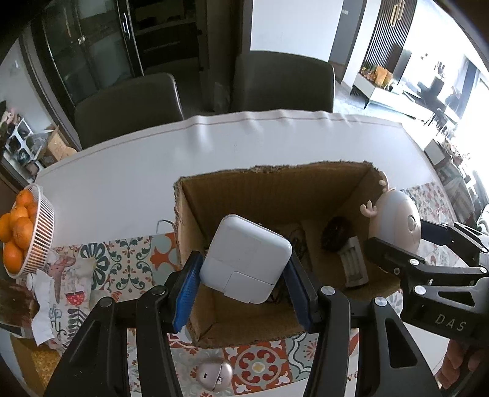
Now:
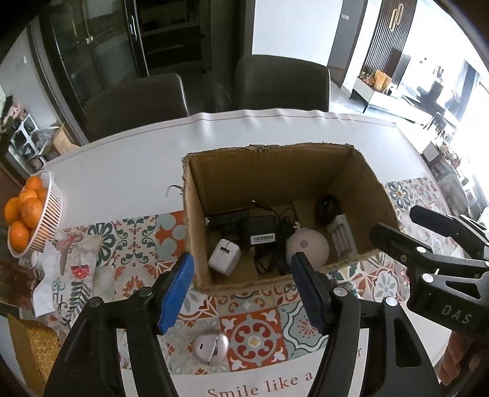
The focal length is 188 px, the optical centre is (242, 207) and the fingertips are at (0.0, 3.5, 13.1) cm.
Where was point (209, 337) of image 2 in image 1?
[213, 365]
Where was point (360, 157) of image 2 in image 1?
[378, 176]
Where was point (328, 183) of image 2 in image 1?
[340, 201]
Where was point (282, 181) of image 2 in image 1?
[290, 204]
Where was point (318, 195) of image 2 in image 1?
[329, 215]
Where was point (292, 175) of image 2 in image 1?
[302, 197]
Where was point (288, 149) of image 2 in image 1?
[300, 170]
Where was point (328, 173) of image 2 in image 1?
[342, 191]
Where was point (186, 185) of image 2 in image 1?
[178, 219]
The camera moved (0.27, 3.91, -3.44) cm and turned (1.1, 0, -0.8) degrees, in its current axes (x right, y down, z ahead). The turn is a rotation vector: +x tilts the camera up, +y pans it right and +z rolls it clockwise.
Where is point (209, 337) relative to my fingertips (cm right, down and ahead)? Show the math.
Match in image 1: (213, 365)
Lens distortion: too large to triangulate
Depth ≈ 21.7 cm
Right of the camera ≈ -4.6 cm
Down from the camera ≈ 18.3 cm
Offset = (right, down, depth) − fingertips = (-4.6, 18.3, 21.7) − (0.0, 3.5, 13.1) = (-4.6, 14.8, 8.6) cm
Between the fingers? no
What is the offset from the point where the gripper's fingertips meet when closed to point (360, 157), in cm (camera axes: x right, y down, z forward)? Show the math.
Match in image 1: (378, 176)
Lens distortion: too large to triangulate
Depth ≈ 22.1 cm
Right of the camera ≈ 16.7 cm
Down from the camera ≈ -7.1 cm
Offset = (right, down, depth) − fingertips = (16.7, -7.1, 22.1) − (0.0, 3.5, 13.1) = (16.7, -10.6, 9.0) cm
Between the fingers? no
